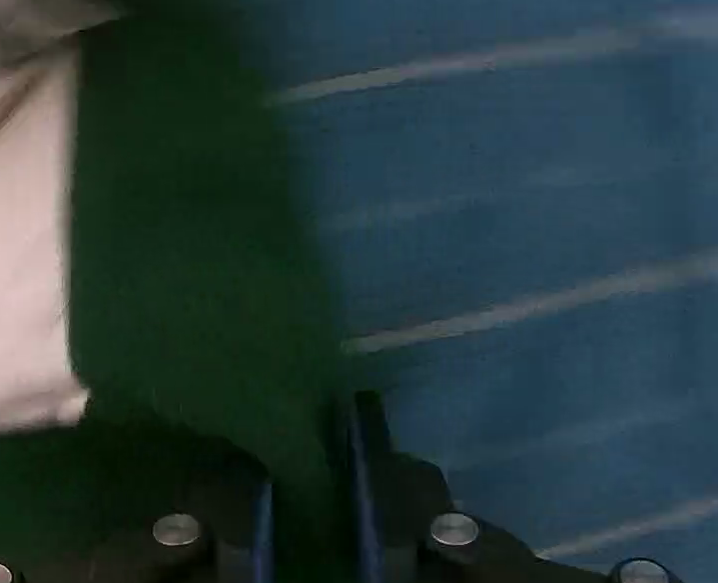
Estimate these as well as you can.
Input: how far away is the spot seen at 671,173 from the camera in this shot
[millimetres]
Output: Its depth is about 140 mm.
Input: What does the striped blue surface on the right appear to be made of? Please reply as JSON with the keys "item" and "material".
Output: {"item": "striped blue surface", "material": "fabric"}
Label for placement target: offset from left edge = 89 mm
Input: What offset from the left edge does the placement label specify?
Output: The label specifies an offset of 89 mm from the left edge.
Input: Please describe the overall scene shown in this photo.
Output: The photo shows a blue surface with pale stripes on the right and a dark green area on the left, with a pale pinkish item at the left edge. The black jaws of a gripper, with round metallic fasteners, are visible along the bottom. The view is somewhat blurred.
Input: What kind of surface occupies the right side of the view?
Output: A blue, fabric-like surface with pale stripes.
